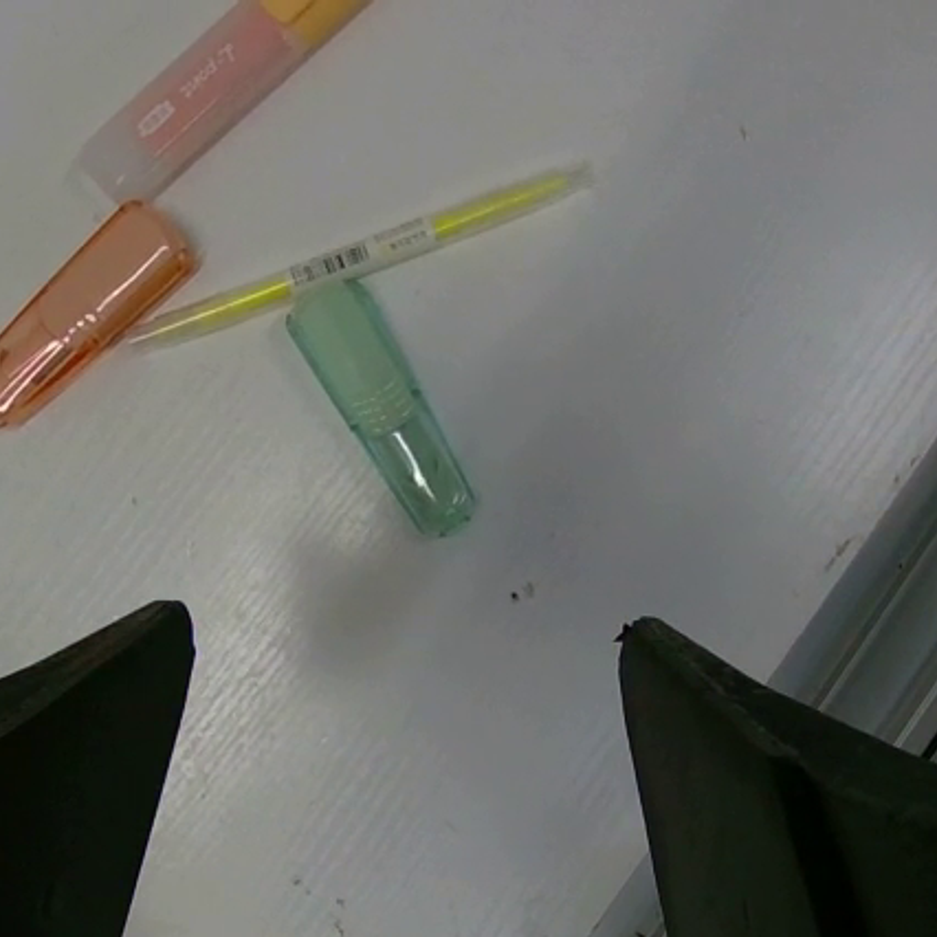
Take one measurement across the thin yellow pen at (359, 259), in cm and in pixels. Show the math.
Actual size ~ 15.5 cm
Edge pixels: (131, 344), (589, 174)
Apparent size = sqrt((589 - 131)**2 + (344 - 174)**2) = 489 px
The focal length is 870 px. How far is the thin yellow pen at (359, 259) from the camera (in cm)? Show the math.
Depth = focal length * actual size / apparent size = 870 * 15.5 / 489 = 27.6 cm
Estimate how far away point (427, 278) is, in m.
0.274
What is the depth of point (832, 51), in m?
0.276
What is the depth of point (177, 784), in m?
0.276
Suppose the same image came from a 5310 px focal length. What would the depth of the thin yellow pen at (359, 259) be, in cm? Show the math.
Depth = focal length * actual size / apparent size = 5310 * 15.5 / 489 = 168.3 cm
